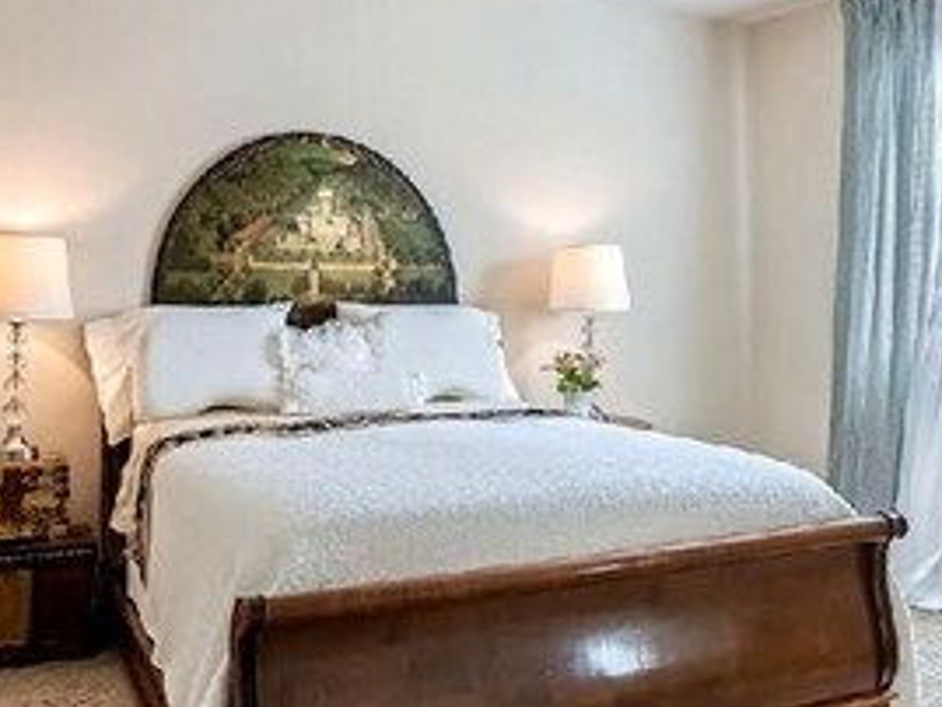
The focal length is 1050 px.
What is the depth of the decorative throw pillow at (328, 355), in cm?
362.7
